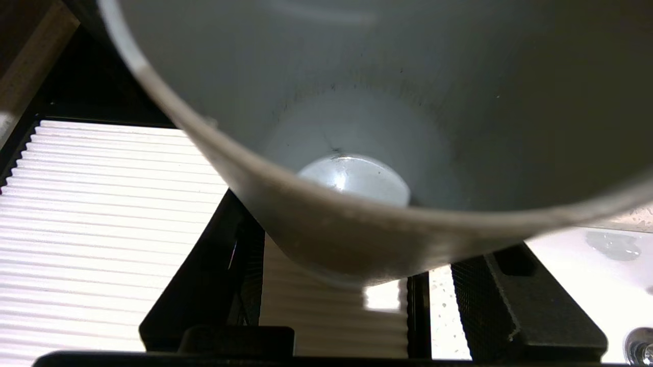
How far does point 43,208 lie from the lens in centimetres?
15.2

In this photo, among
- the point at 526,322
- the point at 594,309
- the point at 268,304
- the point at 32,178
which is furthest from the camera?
the point at 594,309

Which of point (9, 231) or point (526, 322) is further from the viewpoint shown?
point (9, 231)

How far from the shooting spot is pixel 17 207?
0.500 feet

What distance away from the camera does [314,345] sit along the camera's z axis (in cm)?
13.0

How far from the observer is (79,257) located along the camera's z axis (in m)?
0.142

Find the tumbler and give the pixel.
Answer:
(356, 101)

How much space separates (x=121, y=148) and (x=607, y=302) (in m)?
0.444

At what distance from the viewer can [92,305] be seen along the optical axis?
134 millimetres

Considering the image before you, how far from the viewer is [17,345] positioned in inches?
5.01

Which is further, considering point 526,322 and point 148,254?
point 148,254

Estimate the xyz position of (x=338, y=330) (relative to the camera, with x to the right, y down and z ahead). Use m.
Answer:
(0.005, 0.057, 0.133)

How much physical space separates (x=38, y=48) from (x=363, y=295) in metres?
0.279

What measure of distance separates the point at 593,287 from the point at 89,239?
1.392 feet

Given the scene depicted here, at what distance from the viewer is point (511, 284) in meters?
0.081

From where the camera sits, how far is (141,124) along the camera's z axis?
0.173 m

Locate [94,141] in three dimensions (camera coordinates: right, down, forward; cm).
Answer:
(-11.9, -2.4, 16.8)

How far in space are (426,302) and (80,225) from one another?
156 millimetres
